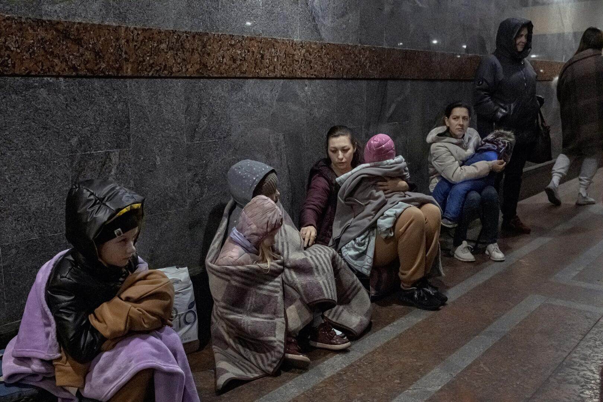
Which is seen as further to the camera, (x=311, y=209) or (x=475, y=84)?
(x=475, y=84)

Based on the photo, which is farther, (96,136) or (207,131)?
(207,131)

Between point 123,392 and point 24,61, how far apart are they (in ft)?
5.56

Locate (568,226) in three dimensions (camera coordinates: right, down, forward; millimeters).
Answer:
(2958, 279, 6395)

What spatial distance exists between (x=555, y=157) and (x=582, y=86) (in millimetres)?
3111

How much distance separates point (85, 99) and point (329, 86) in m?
2.26

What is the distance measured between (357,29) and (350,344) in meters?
2.86

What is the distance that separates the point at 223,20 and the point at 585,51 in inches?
191

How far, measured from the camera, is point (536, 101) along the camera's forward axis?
19.6 feet

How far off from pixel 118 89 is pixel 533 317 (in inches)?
123

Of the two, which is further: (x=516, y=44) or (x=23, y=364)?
(x=516, y=44)

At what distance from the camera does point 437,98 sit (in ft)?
20.9

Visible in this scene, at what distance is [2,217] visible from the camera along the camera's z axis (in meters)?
2.90

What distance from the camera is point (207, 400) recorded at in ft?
9.84

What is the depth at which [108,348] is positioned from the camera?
2.33 metres

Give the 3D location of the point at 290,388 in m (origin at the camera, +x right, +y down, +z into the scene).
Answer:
(-0.06, 1.01, 3.11)

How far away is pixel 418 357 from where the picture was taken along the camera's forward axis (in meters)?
3.47

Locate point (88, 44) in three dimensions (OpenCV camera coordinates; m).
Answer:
(-1.15, -0.84, 3.10)

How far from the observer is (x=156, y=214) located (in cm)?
362

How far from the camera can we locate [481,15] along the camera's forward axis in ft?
23.0

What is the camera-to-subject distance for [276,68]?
428 centimetres

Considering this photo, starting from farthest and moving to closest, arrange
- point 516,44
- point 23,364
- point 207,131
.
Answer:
point 516,44 > point 207,131 > point 23,364

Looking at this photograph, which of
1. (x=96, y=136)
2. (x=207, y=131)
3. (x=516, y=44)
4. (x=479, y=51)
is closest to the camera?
(x=96, y=136)
